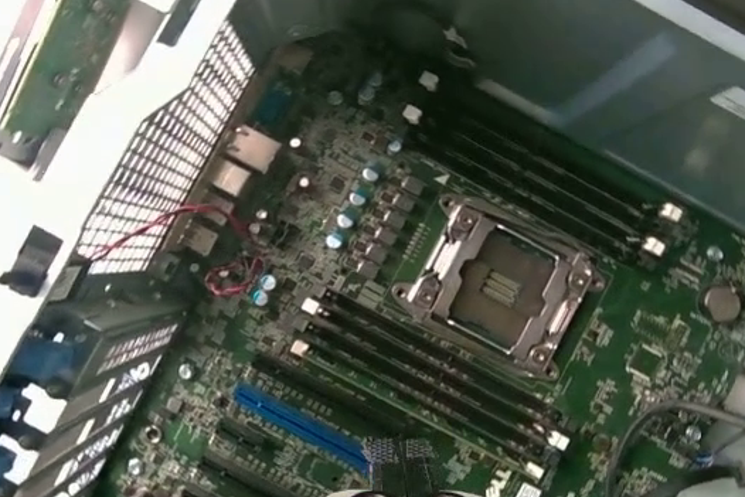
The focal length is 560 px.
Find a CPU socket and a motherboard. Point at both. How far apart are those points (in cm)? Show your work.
CPU socket: pixel (503, 283), depth ~ 31.1 cm
Motherboard: pixel (449, 276), depth ~ 30.3 cm
Gap across the image ~ 3.1 cm
Depth gap = 31.1 - 30.3 = 0.8 cm
Straight-line distance = sqrt(gap across the image**2 + depth gap**2) = sqrt(3.1**2 + 0.8**2) = 3.2 cm
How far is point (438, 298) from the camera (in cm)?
30.3
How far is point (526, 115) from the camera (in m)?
0.315
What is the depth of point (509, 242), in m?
0.310
